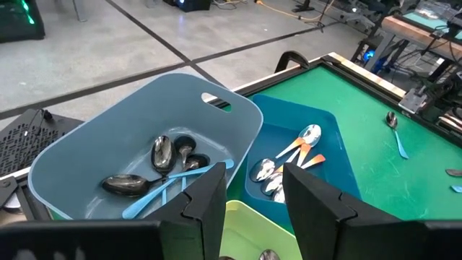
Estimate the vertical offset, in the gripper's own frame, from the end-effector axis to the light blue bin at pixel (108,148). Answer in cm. Down: 7.5 cm.
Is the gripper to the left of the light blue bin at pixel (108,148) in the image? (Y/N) N.
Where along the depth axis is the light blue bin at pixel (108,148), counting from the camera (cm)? 32.2 cm.
